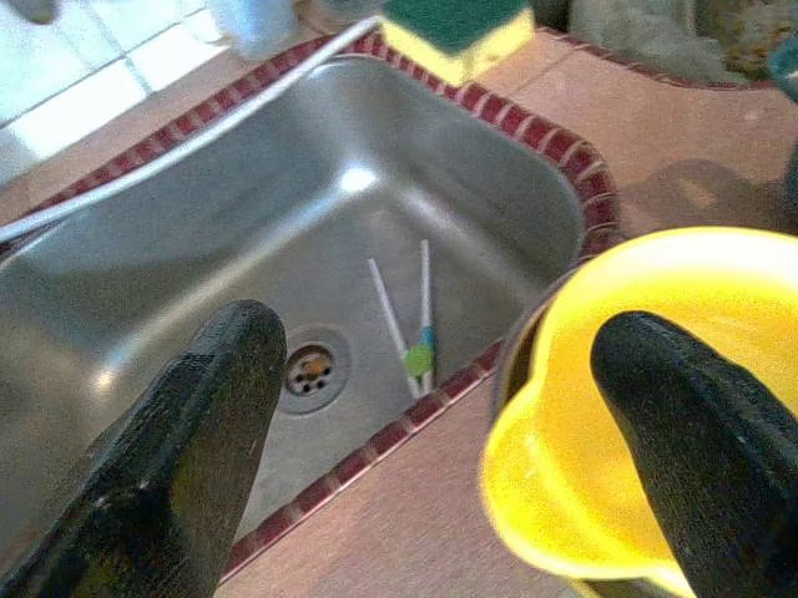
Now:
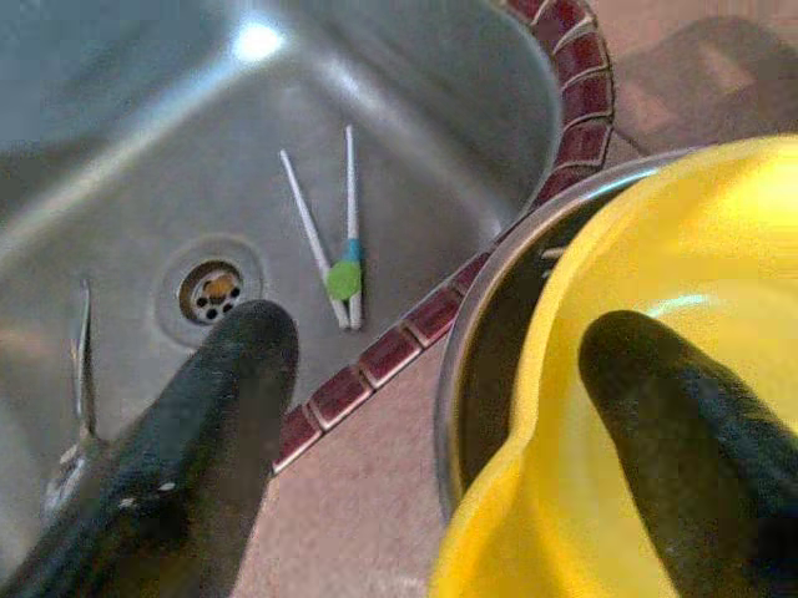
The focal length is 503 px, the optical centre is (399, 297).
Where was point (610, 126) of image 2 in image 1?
[616, 231]
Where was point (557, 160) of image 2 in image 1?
[579, 255]
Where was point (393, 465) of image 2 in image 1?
[464, 458]
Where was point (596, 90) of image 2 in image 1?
[606, 208]
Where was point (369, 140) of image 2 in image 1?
[441, 250]
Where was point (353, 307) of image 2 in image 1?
[426, 381]
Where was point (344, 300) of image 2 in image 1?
[418, 376]
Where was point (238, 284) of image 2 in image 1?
[330, 364]
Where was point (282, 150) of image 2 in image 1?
[371, 258]
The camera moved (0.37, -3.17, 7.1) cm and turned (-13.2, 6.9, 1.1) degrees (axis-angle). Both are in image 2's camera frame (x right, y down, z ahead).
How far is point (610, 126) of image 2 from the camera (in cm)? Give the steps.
Match in image 1: (616, 231)
Lens distortion: small
With the camera's turn undone = (616, 231) rotated by (13.2, -6.9, -1.1) degrees = (555, 109)
Parallax in x = 555 - 610 = -55 px
Pixels from centre = 555 - 399 = 156 px
Depth = (focal length * move right - pixels from centre * move ahead) / parallax = (503 * 0.37 - 156 * 7.1) / (-55) = (186.11 - 1107.6) / (-55) = -921.49 / (-55) = 16.8 cm
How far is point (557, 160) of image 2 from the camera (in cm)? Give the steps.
Match in image 1: (579, 255)
Lens distortion: small
With the camera's turn undone = (579, 255) rotated by (13.2, -6.9, -1.1) degrees = (518, 134)
Parallax in x = 518 - 557 = -39 px
Pixels from centre = 518 - 399 = 119 px
Depth = (focal length * move right - pixels from centre * move ahead) / parallax = (503 * 0.37 - 119 * 7.1) / (-39) = (186.11 - 844.9) / (-39) = -658.79 / (-39) = 16.9 cm
